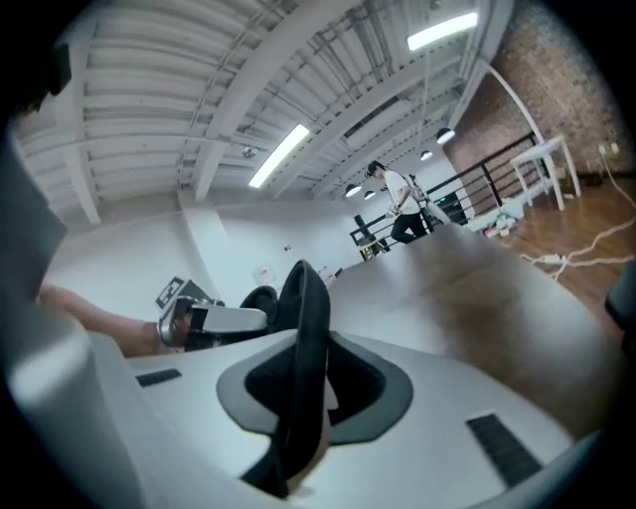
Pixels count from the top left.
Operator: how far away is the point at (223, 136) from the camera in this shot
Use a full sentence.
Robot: The distance from the camera to the point at (223, 136) is 1.30 meters.
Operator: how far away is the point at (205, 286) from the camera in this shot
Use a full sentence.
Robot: The distance from the camera to the point at (205, 286) is 1.87 meters.
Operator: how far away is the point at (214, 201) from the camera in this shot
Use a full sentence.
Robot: The distance from the camera to the point at (214, 201) is 2.40 meters.
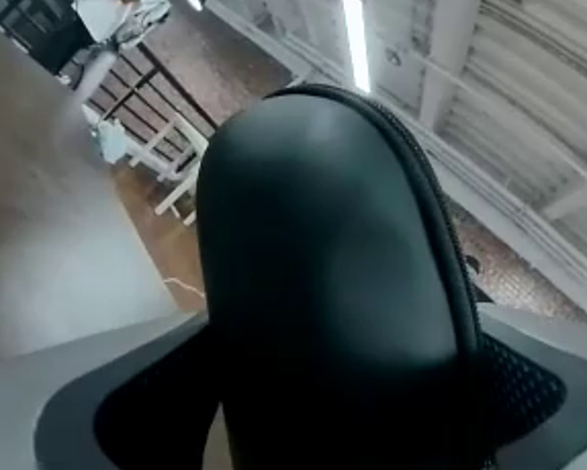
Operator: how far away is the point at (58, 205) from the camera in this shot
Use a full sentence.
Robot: The distance from the camera to the point at (58, 205) is 0.44 meters.
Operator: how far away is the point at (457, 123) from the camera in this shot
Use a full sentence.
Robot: The distance from the camera to the point at (457, 123) is 2.90 meters.
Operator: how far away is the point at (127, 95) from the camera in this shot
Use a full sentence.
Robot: The distance from the camera to the point at (127, 95) is 2.64 meters.
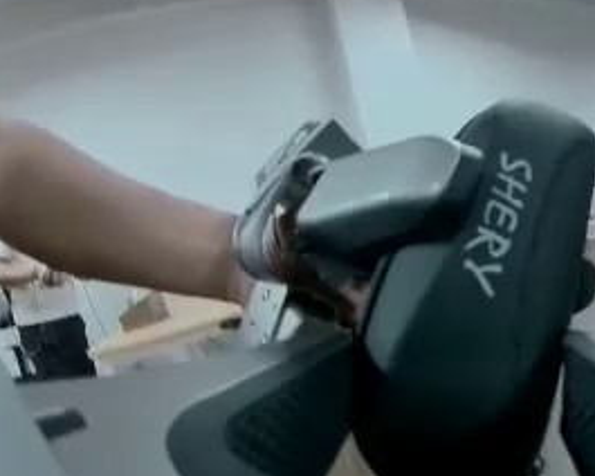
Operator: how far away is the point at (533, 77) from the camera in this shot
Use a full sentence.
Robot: The distance from the camera to the point at (533, 77) is 2.32 meters.
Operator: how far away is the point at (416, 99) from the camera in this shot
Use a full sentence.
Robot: The distance from the camera to the point at (416, 99) is 2.11 meters.
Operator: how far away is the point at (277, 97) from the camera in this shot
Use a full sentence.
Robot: The distance from the camera to the point at (277, 97) is 2.35 meters.
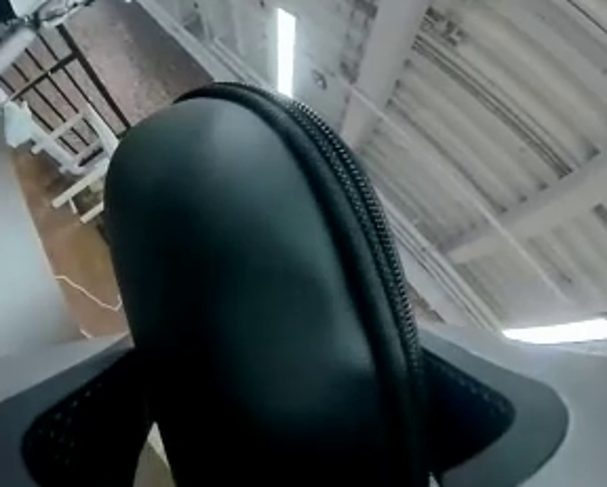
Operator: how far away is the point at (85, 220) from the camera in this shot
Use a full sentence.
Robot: The distance from the camera to the point at (85, 220) is 2.83 meters.
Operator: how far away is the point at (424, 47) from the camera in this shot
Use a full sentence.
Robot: The distance from the camera to the point at (424, 47) is 1.98 meters.
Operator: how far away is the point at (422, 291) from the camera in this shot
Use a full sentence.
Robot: The distance from the camera to the point at (422, 291) is 3.52 meters.
